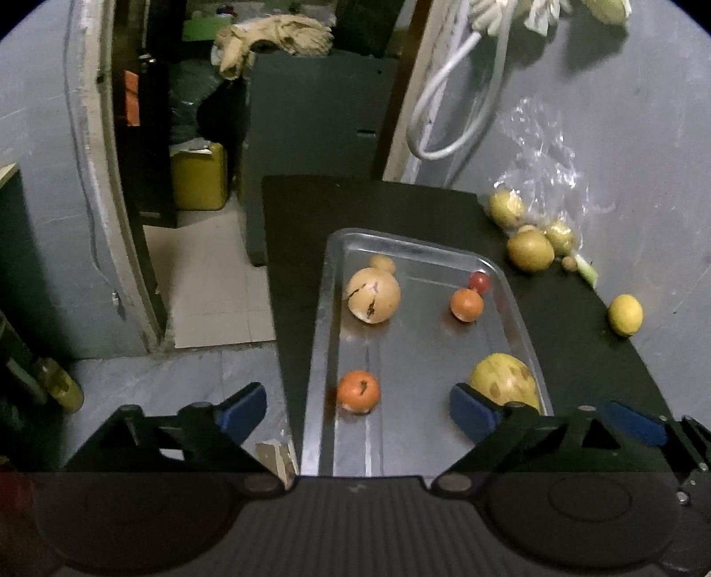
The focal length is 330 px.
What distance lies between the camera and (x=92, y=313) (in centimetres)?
76.6

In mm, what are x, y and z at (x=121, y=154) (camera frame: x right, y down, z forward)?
(-577, -371, 581)

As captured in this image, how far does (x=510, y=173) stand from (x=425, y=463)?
43.5cm

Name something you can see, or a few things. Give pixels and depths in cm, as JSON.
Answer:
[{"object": "small red fruit", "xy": [479, 281], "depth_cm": 33.4}, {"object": "lemon", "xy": [625, 314], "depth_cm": 34.1}, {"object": "large tan round fruit", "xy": [373, 295], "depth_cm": 26.4}, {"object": "yellow-green mango", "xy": [506, 381], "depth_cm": 20.9}, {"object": "black table", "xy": [400, 208], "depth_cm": 43.1}, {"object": "metal tray", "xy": [320, 337], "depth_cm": 24.3}]

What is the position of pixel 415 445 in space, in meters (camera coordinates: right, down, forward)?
(0.039, 0.096, 0.213)

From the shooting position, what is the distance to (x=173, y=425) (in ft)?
0.27

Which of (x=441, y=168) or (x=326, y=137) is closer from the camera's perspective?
(x=441, y=168)

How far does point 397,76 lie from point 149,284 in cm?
94.4

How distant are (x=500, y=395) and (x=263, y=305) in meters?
1.12

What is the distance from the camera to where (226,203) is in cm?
159.3

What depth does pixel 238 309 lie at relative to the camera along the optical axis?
3.904ft

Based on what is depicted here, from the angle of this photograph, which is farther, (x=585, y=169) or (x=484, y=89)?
(x=484, y=89)

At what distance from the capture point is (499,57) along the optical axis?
444 mm

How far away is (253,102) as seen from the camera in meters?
0.85

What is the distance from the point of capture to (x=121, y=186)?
613 mm

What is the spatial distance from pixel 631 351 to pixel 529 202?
0.889ft

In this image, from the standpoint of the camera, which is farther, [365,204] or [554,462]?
[365,204]

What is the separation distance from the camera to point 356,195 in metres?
0.43
